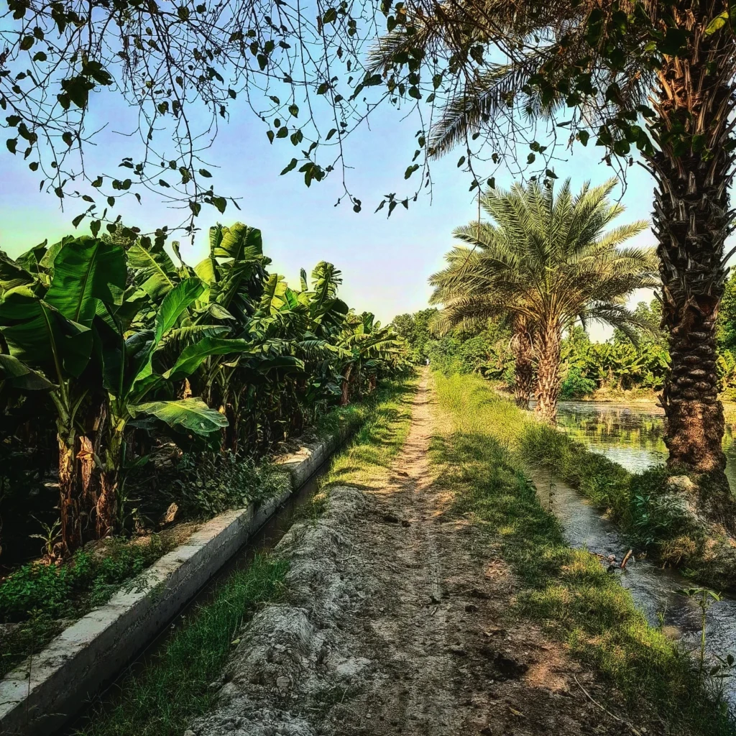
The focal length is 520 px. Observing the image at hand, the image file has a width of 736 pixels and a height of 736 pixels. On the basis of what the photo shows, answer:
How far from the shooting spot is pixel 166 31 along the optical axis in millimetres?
2488

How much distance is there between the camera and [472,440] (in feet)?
36.8

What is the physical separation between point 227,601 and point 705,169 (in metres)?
6.75

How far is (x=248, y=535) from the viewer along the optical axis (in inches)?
257

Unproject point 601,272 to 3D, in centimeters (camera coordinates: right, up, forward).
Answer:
(559, 229, 1245)

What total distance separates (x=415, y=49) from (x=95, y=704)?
425 cm

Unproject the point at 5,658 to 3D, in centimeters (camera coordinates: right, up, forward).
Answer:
(-222, -178, 320)

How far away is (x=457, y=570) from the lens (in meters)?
4.93

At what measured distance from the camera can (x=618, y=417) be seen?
64.8ft

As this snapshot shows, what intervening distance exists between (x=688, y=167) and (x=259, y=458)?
290 inches

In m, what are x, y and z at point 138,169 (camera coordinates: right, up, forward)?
(-1.04, 0.89, 2.36)

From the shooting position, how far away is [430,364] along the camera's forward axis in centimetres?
6119

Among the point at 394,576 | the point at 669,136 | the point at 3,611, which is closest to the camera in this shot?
the point at 669,136

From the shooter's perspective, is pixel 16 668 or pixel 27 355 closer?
pixel 16 668

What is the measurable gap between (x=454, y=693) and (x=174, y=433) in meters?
3.60

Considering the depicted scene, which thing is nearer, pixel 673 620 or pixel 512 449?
pixel 673 620

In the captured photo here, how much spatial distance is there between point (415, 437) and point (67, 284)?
9856 millimetres

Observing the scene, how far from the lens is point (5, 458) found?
4.51m

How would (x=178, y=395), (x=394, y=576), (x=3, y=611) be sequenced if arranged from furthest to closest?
(x=178, y=395) > (x=394, y=576) > (x=3, y=611)

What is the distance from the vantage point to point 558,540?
5699mm

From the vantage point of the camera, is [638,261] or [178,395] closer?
[178,395]

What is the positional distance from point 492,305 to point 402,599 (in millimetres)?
12405

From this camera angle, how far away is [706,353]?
6.05 meters
